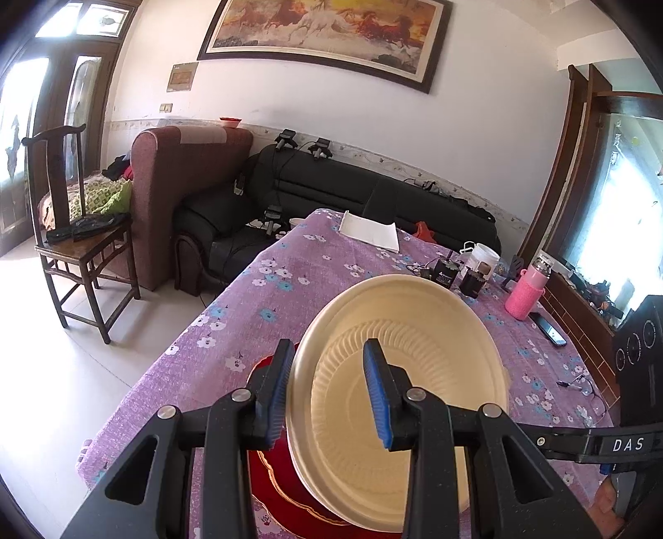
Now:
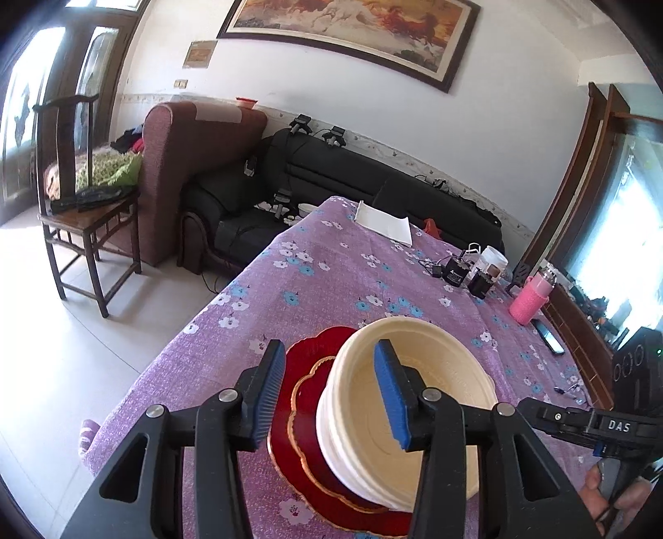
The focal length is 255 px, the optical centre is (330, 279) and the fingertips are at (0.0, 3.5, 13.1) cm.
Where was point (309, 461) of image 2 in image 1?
[279, 474]
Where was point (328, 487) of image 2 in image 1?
[298, 500]
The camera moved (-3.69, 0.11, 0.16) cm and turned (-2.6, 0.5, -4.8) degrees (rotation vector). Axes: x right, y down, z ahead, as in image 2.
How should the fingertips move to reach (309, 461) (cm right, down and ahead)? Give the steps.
Same point in image 1: (279, 474)
Lens distortion: too large to triangulate
Depth ≈ 14.8 cm
Right of the camera ≈ -1.5 cm
Down from the camera ≈ 13.0 cm
Offset = (right, down, depth) − fingertips = (-1.5, 13.0, 14.8) − (0.0, 3.5, 13.1) = (-1.5, 9.5, 1.7) cm
Would the fingertips close on that exact spot? no
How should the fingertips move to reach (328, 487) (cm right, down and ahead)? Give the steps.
Same point in image 1: (298, 500)
Lens distortion: too large to triangulate
Depth ≈ 13.3 cm
Right of the camera ≈ -0.1 cm
Down from the camera ≈ 14.4 cm
Offset = (right, down, depth) − fingertips = (-0.1, 14.4, 13.3) − (0.0, 3.5, 13.1) = (-0.1, 10.9, 0.2) cm
Would the fingertips close on that exact spot? no
